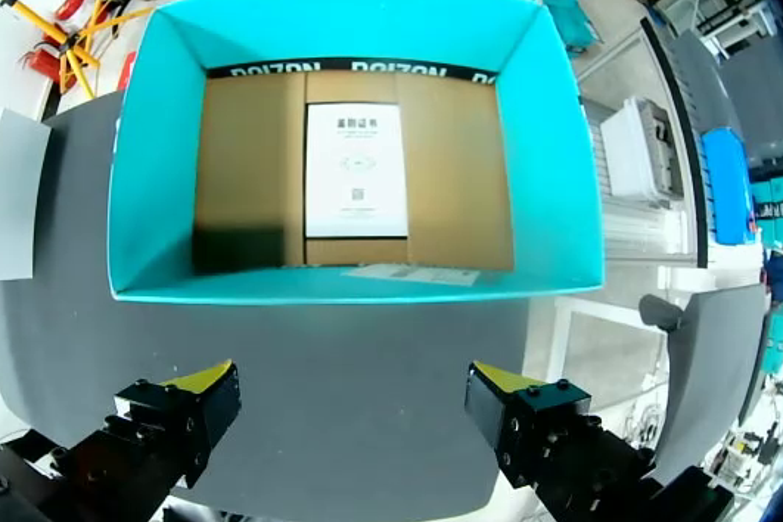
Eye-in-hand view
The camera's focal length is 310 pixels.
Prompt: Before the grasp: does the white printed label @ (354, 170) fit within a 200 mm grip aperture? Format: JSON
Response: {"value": true}

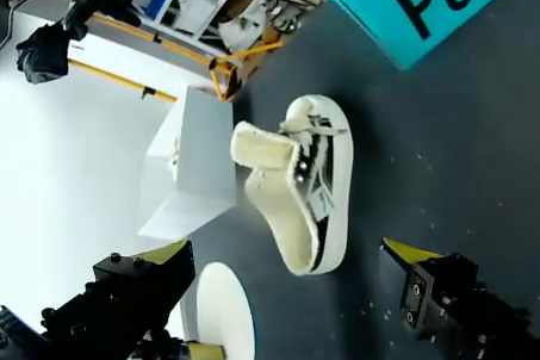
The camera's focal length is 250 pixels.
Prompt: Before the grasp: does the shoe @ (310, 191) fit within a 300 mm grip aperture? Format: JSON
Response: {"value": true}

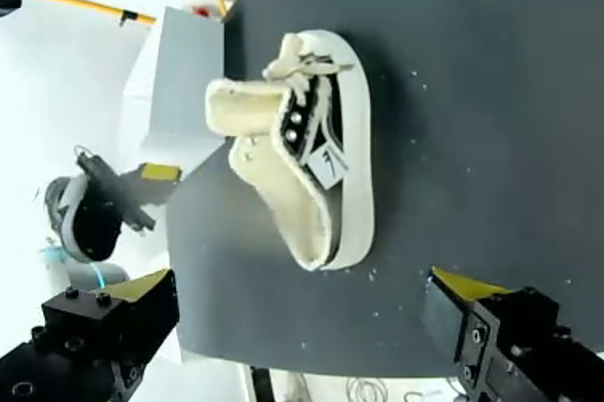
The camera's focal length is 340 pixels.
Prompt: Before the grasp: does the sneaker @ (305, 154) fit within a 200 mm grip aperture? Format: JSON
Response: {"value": true}

